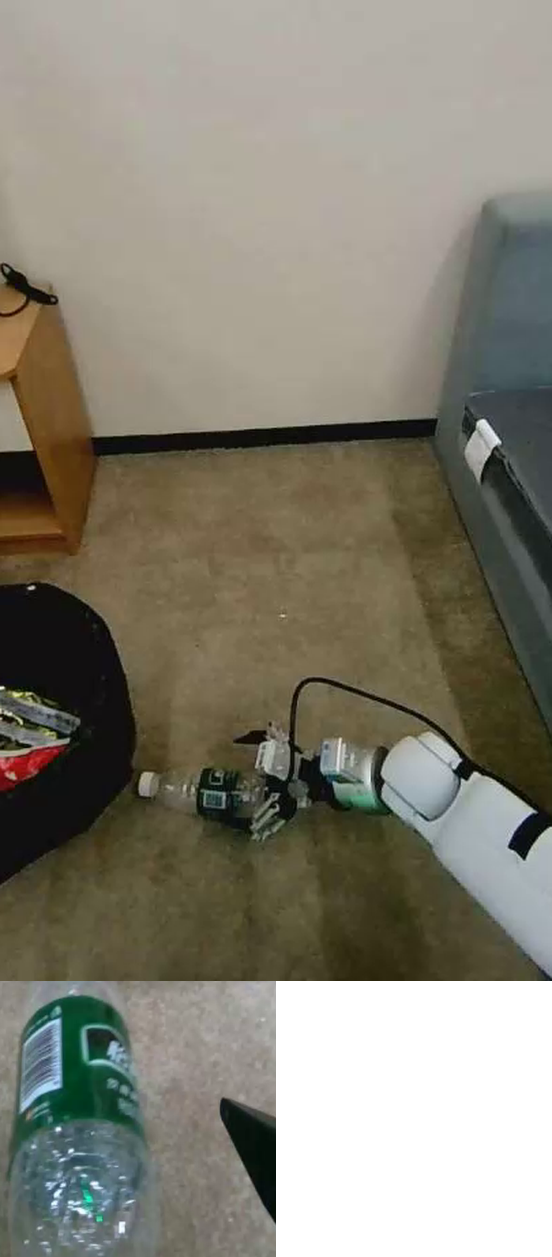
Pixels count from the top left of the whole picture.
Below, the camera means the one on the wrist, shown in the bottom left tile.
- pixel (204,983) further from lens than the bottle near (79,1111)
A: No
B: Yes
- B
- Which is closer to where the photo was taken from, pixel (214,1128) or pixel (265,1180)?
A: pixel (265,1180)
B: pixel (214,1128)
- A
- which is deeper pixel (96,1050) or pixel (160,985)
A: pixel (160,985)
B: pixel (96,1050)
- A
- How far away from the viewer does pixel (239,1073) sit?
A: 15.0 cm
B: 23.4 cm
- B
